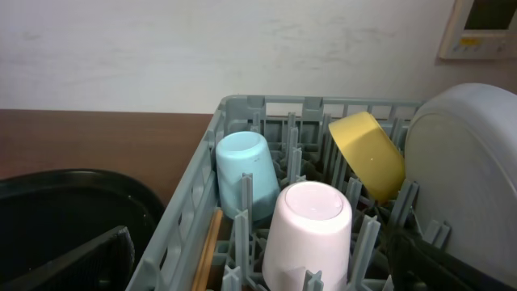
Q1. What is the Euclidean distance from the gripper fingertips to the light blue cup at (243, 156)? (Unit: centimeters) Return JSON.
A1. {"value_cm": 17.5}

Q2. what sideways move puts the gripper in line with the yellow bowl at (370, 153)? (Unit: centimeters) Return JSON. Use signs: + is right.
A2. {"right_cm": 12.0}

Q3. What forward distance along the gripper's axis separates the fingertips from the yellow bowl at (370, 153)? (Unit: centimeters) Return JSON.
A3. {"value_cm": 17.7}

